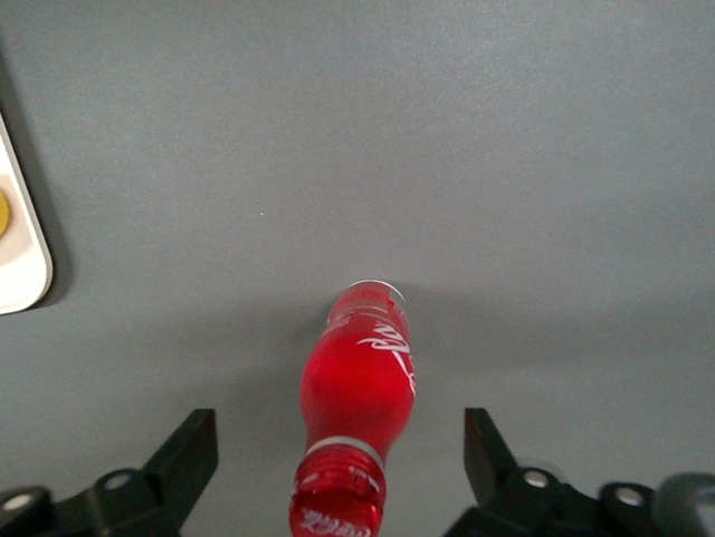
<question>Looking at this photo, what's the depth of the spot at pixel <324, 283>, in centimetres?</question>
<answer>Approx. 29.1 centimetres</answer>
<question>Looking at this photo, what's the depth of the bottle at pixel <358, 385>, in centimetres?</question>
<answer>Approx. 16.1 centimetres</answer>
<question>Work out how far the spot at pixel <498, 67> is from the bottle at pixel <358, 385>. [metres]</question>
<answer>Approx. 0.211 metres</answer>
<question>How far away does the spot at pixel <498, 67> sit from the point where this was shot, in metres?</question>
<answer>Approx. 0.260 metres</answer>
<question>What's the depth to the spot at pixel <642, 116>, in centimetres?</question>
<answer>Approx. 26.3 centimetres</answer>
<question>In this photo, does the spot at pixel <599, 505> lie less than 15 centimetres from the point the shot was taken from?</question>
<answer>Yep</answer>
